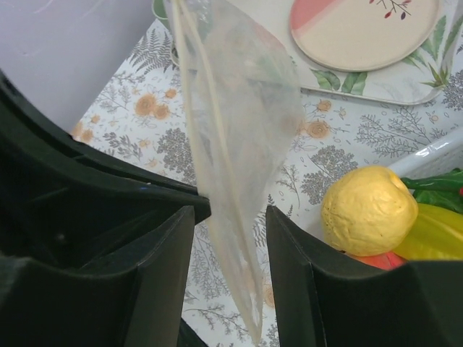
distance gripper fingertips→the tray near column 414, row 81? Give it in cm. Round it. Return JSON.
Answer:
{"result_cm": 39}
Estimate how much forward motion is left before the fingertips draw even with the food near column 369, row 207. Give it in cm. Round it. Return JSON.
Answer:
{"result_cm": 4}
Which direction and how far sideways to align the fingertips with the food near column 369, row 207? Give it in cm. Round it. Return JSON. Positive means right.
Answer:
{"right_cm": 11}
